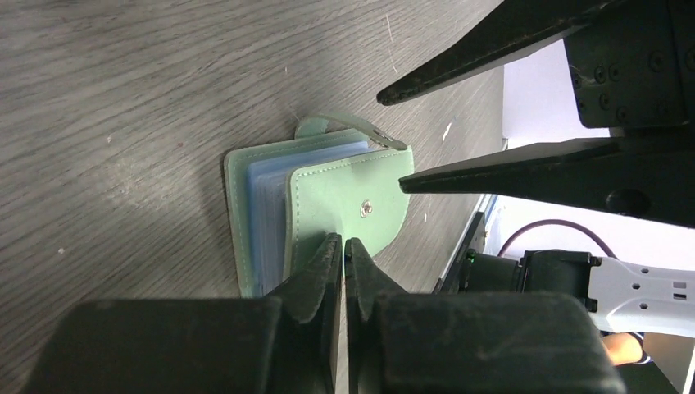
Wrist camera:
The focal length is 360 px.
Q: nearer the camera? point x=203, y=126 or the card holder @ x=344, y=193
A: The closer one is point x=203, y=126.
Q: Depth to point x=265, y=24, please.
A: Roughly 14 cm.
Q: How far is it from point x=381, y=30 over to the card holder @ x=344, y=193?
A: It's about 13 cm.
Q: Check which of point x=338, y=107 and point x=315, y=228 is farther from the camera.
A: Point x=338, y=107 is the more distant one.
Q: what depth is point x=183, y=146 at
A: It's 12 cm away.
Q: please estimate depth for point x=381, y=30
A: 22 cm, roughly.
